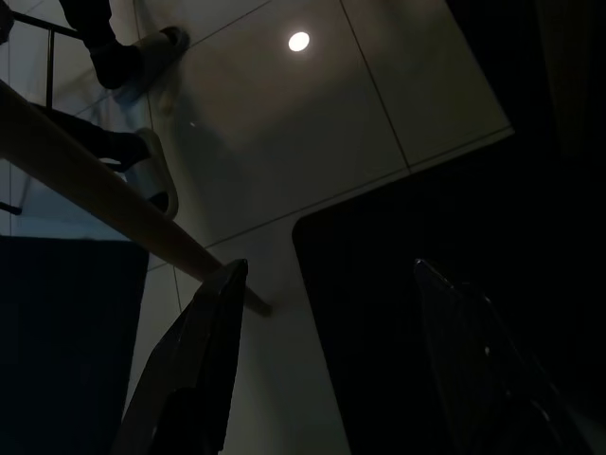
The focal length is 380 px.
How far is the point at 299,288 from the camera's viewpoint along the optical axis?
729mm

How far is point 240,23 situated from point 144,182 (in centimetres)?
45.8

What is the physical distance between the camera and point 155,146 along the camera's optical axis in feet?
3.00

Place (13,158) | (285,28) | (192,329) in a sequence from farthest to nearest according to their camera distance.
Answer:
1. (285,28)
2. (13,158)
3. (192,329)

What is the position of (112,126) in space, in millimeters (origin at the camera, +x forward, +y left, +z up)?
(997, 505, 269)

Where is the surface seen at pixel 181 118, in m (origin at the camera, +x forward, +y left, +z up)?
(0.927, 0.299, 0.268)

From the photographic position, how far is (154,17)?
104.4 cm

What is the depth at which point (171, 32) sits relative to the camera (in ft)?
3.18

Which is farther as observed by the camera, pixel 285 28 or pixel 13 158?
pixel 285 28

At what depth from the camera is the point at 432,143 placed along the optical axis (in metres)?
0.71

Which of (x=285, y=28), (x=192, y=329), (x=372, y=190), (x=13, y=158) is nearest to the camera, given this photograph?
(x=192, y=329)

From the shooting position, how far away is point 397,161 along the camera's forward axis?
2.375 ft

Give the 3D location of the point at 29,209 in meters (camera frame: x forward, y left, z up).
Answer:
(1.034, 0.753, 0.050)

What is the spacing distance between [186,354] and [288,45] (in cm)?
91.9

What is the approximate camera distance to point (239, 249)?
80.0cm

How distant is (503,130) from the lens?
2.177ft

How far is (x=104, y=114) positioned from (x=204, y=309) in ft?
3.68

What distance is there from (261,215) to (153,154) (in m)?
0.33

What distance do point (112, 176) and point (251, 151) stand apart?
53.3 cm

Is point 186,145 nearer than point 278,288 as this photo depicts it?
No

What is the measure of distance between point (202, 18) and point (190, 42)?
70 mm

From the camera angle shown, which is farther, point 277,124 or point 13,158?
point 277,124

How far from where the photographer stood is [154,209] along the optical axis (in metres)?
0.40
